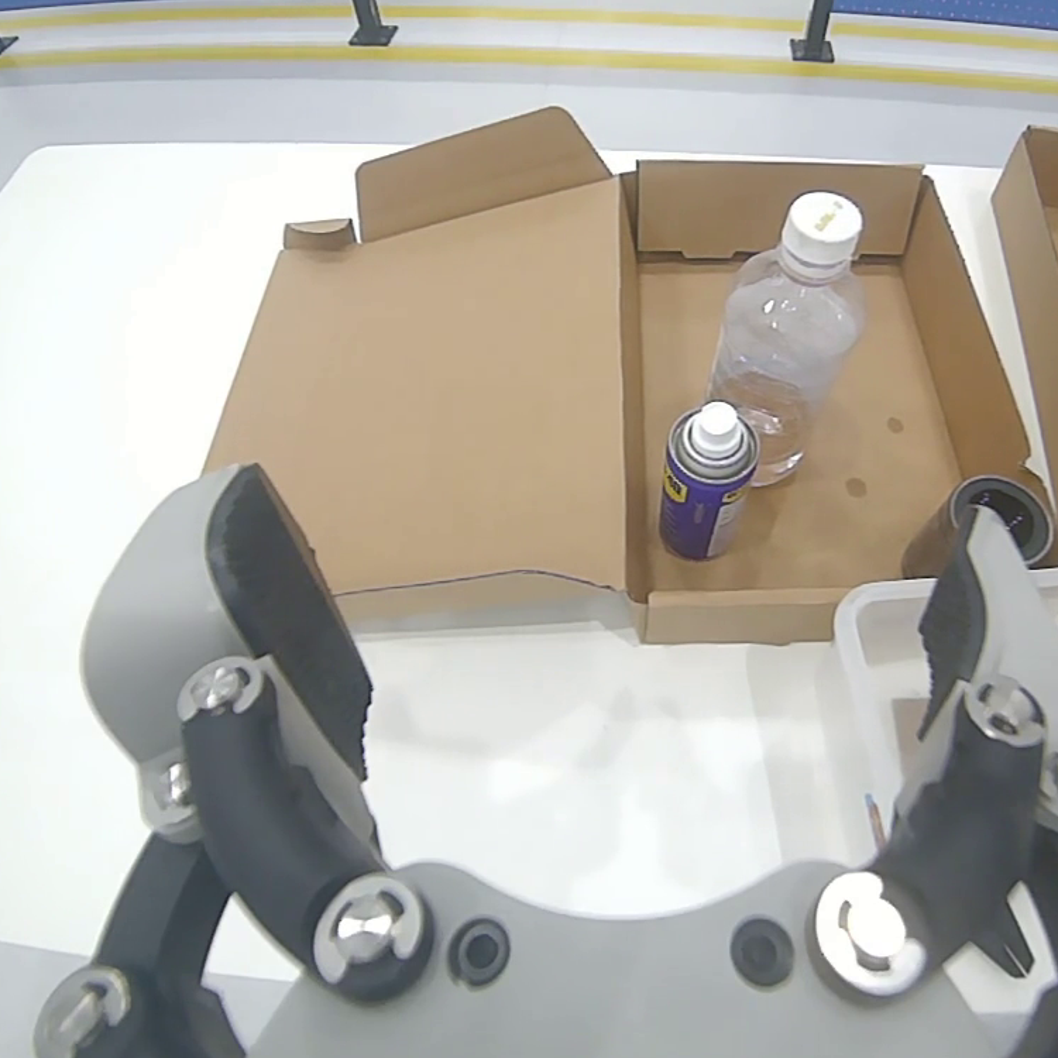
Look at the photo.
Give your best guess for how wide the purple spray can is.
A) 4.2 cm
B) 8.7 cm
C) 6.0 cm
D) 2.9 cm
A

